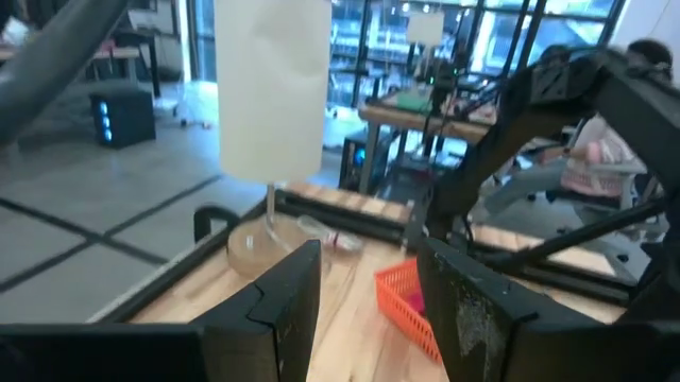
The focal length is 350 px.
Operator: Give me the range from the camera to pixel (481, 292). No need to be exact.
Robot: That's 7 cm.
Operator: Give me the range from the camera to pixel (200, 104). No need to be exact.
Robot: That's 474 cm.
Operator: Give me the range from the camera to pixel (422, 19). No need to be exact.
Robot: That's 241 cm.
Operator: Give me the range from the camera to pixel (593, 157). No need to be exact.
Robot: That's 168 cm.
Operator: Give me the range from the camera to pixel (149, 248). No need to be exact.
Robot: That's 199 cm.
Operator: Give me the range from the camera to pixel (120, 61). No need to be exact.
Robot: That's 344 cm.
